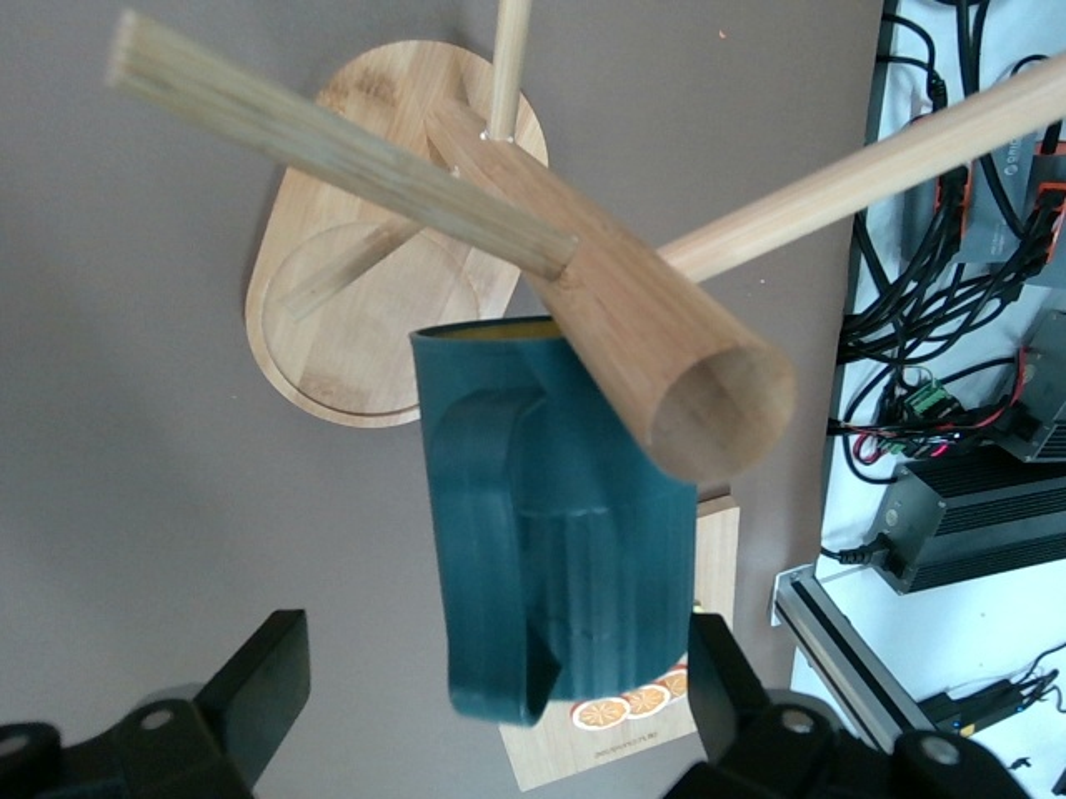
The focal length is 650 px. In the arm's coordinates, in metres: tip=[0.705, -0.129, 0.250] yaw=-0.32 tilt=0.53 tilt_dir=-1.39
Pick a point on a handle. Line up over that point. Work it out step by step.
Handle: at (502, 666)
Going straight down, the gripper lands at: (497, 650)
Error right in the image ~ -0.002 m
Error up in the image ~ 0.016 m, ignoring height (the point only appears below the landing spot because of the viewpoint)
Image right, in the arm's axes = (cos(yaw), sin(yaw)) = (cos(-0.32), sin(-0.32)) = (0.949, -0.315)
Image up, in the arm's axes = (-sin(yaw), cos(yaw)) = (0.315, 0.949)
Move = error right * image right + error up * image up = -0.002 * (0.949, -0.315) + 0.016 * (0.315, 0.949) = (0.003, 0.016) m
New position = tip + move = (0.705, -0.129) + (0.003, 0.016) = (0.708, -0.113) m
Length of the move = sqrt(0.003**2 + 0.016**2) = 0.016 m
Already lined up (within 0.02 m)? 0.016 < 0.02, so yes
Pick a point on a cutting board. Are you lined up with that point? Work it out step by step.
Cutting board: at (338, 362)
Going straight down, the gripper lands at: (497, 650)
Error right in the image ~ -0.039 m
Error up in the image ~ -0.031 m, ignoring height (the point only appears above the landing spot because of the viewpoint)
Image right, in the arm's axes = (cos(yaw), sin(yaw)) = (cos(-0.32), sin(-0.32)) = (0.949, -0.315)
Image up, in the arm's axes = (-sin(yaw), cos(yaw)) = (0.315, 0.949)
Move = error right * image right + error up * image up = -0.039 * (0.949, -0.315) + (-0.031) * (0.315, 0.949) = (-0.047, -0.017) m
New position = tip + move = (0.705, -0.129) + (-0.047, -0.017) = (0.658, -0.146) m
Length of the move = sqrt((-0.047)**2 + (-0.017)**2) = 0.050 m
Lined up (within 0.02 m)? 0.050 >= 0.02, so no
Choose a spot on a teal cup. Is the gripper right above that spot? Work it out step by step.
Teal cup: at (563, 533)
Going straight down, the gripper lands at: (497, 650)
Error right in the image ~ 0.016 m
Error up in the image ~ 0.040 m
Image right, in the arm's axes = (cos(yaw), sin(yaw)) = (cos(-0.32), sin(-0.32)) = (0.949, -0.315)
Image up, in the arm's axes = (-sin(yaw), cos(yaw)) = (0.315, 0.949)
Move = error right * image right + error up * image up = 0.016 * (0.949, -0.315) + 0.040 * (0.315, 0.949) = (0.028, 0.033) m
New position = tip + move = (0.705, -0.129) + (0.028, 0.033) = (0.733, -0.096) m
Length of the move = sqrt(0.028**2 + 0.033**2) = 0.043 m
Lined up (within 0.02 m)? 0.043 >= 0.02, so no
